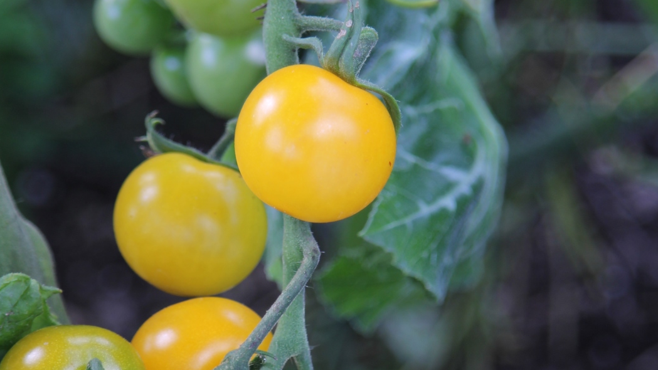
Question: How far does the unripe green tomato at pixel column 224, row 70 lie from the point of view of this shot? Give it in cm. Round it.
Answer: 25 cm.

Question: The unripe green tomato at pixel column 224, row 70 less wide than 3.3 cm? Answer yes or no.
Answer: Yes.

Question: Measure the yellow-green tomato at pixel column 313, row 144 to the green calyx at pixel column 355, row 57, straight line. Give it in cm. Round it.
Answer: 2 cm.

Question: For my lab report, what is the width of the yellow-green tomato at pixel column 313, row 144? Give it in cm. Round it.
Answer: 3 cm.

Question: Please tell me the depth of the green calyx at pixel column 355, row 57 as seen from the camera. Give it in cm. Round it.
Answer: 17 cm.

